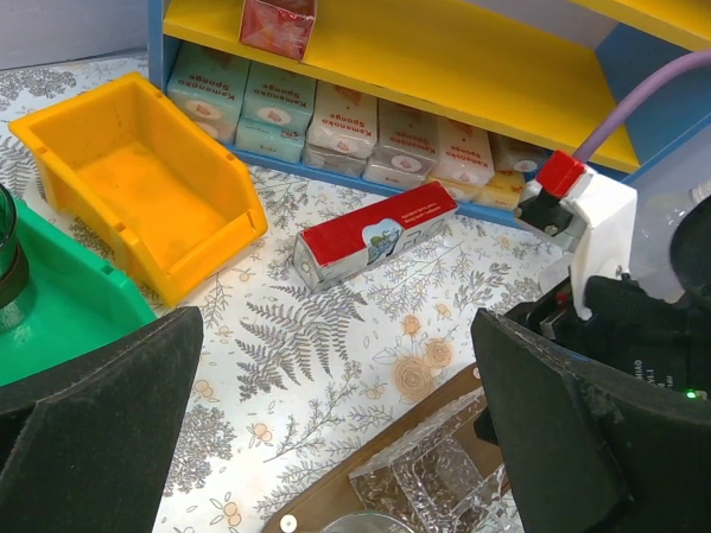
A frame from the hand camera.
Q1. Find the distance between the surface at (5, 57) and the surface at (681, 32). No need to be exact.
A1. ~63 centimetres

Q2. Find the distance between the surface at (452, 246) and the surface at (527, 70). No need to be exact.
A2. ~21 centimetres

Q3. Find the distance between the surface at (69, 317) and the surface at (11, 417). No need to be exact.
A3. ~35 centimetres

Q4. How far does the camera sit from the surface at (452, 246)? No need to be exact.
A4. ~55 centimetres

Q5. depth from camera for the surface at (11, 417)
No need to be exact.
A5. ~6 centimetres

Q6. Depth-wise, which is further back, the surface at (681, 32) or the surface at (134, 509)?
A6. the surface at (681, 32)

